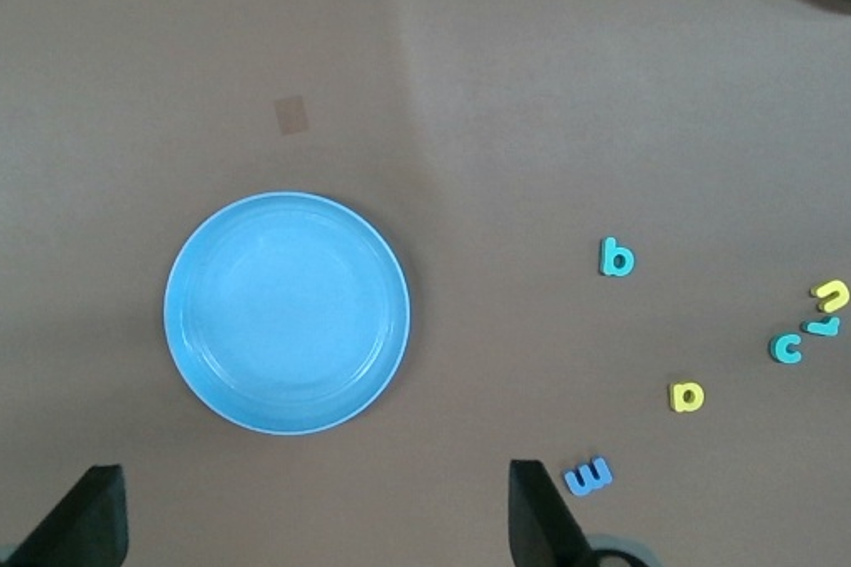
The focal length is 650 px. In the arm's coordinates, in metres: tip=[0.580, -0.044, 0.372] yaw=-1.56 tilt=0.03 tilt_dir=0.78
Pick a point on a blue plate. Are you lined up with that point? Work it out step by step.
Blue plate: pixel (286, 313)
Spot straight below the gripper: (357, 273)
Error right in the picture ≈ -0.059 m
Error up in the picture ≈ -0.032 m
Picture right, in the arm's axes = (cos(yaw), sin(yaw)) = (cos(-1.56), sin(-1.56)) = (0.011, -1.000)
Picture up, in the arm's axes = (-sin(yaw), cos(yaw)) = (1.000, 0.011)
Move = error right * picture right + error up * picture up = -0.059 * (0.011, -1.000) + (-0.032) * (1.000, 0.011) = (-0.033, 0.059) m
New position = tip + move = (0.580, -0.044) + (-0.033, 0.059) = (0.547, 0.015) m
Distance to move = sqrt((-0.033)^2 + 0.059^2) = 0.068 m
Lined up (within 0.02 m)? 0.068 >= 0.02, so no
